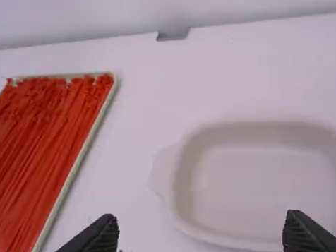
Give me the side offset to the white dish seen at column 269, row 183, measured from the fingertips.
7.8 cm right.
